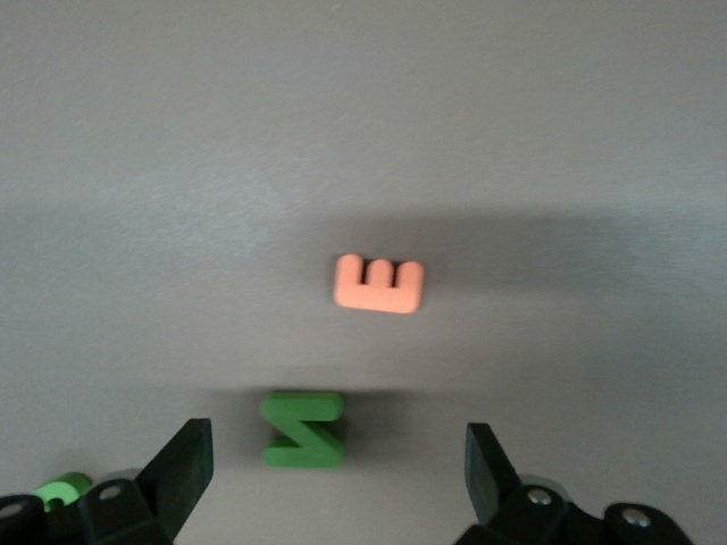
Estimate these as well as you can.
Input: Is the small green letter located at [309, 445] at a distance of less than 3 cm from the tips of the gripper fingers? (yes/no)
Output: yes
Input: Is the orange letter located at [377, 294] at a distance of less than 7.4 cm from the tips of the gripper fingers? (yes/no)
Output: yes
